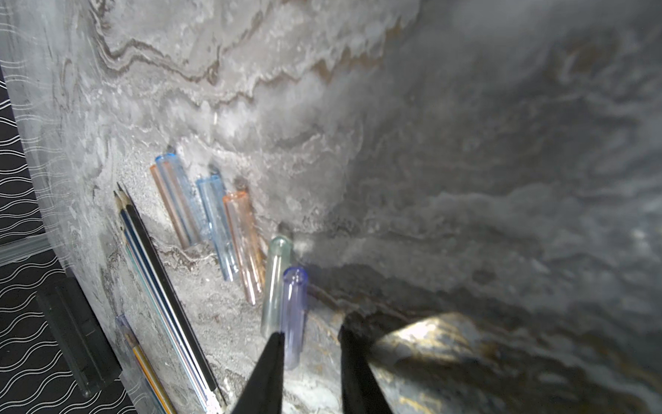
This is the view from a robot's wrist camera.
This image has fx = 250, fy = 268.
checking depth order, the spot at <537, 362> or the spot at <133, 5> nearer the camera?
spot at <537, 362>
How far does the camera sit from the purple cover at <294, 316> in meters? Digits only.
0.107
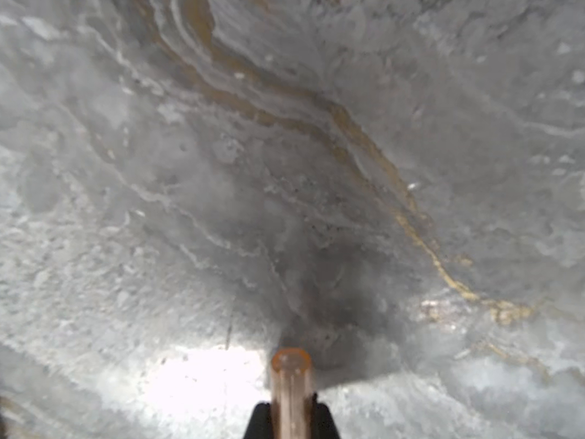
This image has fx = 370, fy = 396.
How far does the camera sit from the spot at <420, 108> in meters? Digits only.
0.083
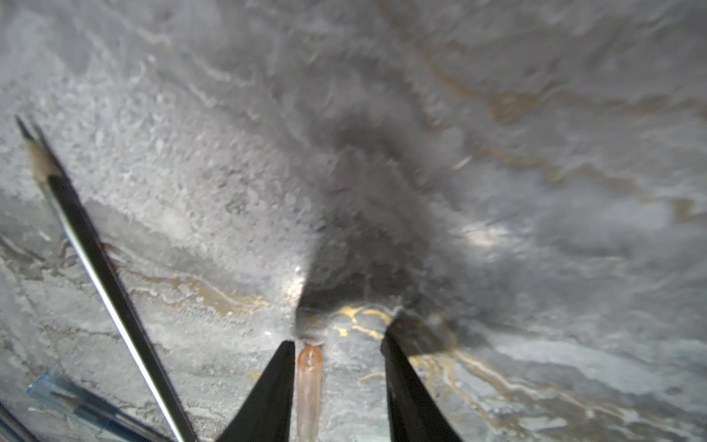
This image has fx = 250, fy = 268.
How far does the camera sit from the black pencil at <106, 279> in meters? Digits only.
0.104
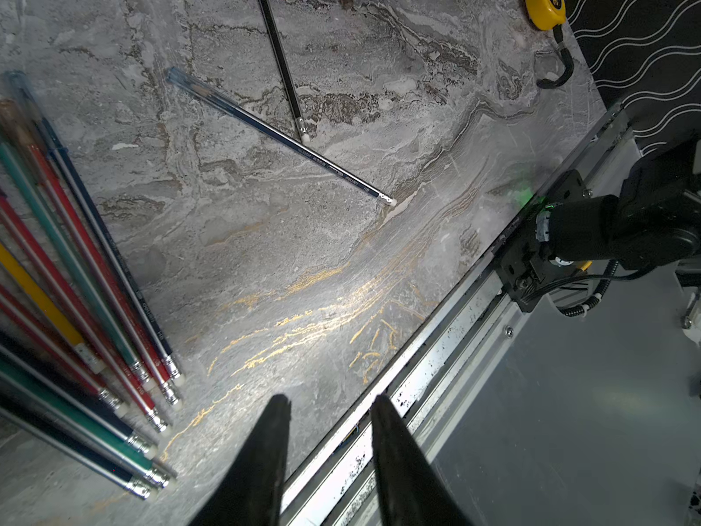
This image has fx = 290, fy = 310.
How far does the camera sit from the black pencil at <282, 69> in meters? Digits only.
0.228
